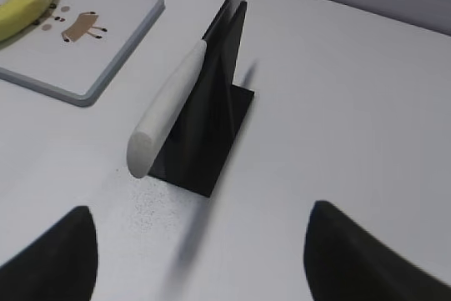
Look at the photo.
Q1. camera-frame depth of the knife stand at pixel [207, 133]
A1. About 16.7 in

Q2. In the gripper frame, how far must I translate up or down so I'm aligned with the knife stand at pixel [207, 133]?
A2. Down: 3.4 in

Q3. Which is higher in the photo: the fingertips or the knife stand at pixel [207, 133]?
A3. The knife stand at pixel [207, 133]

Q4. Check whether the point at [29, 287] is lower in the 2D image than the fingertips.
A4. Yes

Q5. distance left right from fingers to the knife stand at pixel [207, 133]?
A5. Right: 0.3 in

